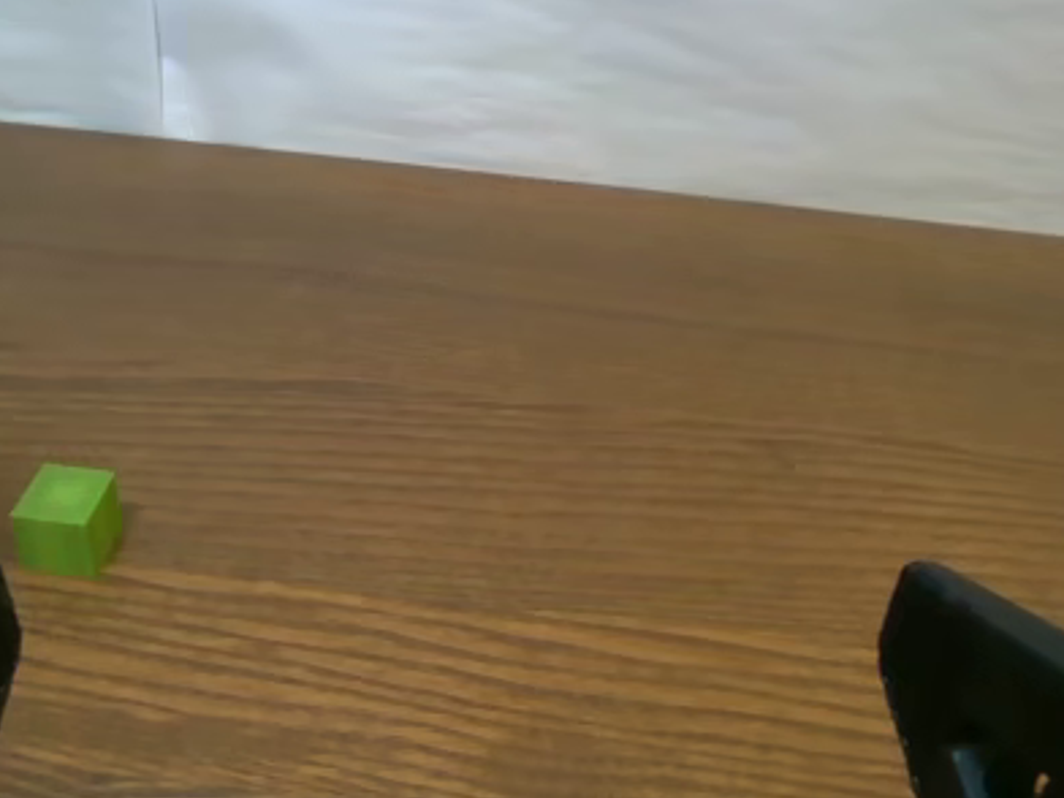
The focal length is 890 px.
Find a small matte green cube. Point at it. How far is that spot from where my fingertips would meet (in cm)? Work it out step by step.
Where the fingertips would meet: at (452, 598), depth ~ 9.8 cm
Small matte green cube: at (63, 514), depth ~ 29.4 cm
Forward = object depth - fingertip depth = 29.4 - 9.8 = 19.6 cm
Right of the fingertips ~ -12.9 cm
Down from the fingertips ~ 3.1 cm
Total distance = sqrt(forward**2 + right**2 + down**2) = sqrt(19.6**2 + (-12.9)**2 + 3.1**2) = 23.7 cm
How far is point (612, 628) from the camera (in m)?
0.31
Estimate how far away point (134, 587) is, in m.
0.30
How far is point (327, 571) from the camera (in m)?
0.32
